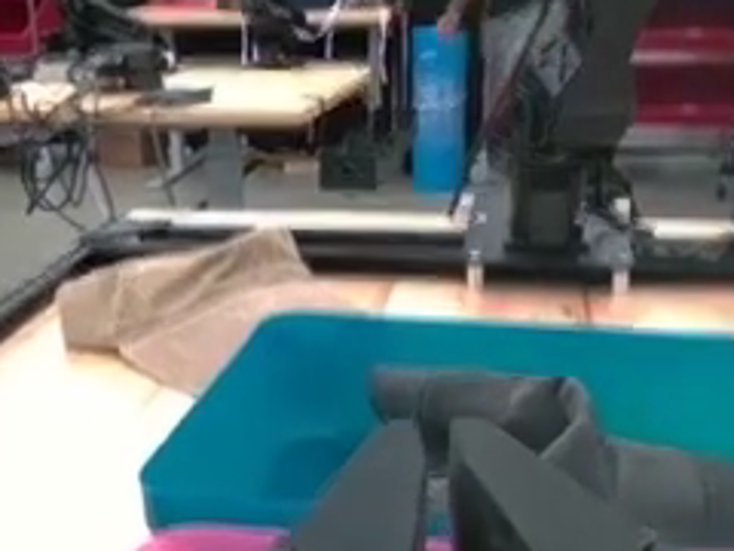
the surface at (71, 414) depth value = 57 centimeters.
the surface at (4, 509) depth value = 48 centimeters.
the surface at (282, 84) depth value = 256 centimeters.
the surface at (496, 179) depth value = 81 centimeters.
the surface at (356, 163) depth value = 326 centimeters.
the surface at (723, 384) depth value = 50 centimeters.
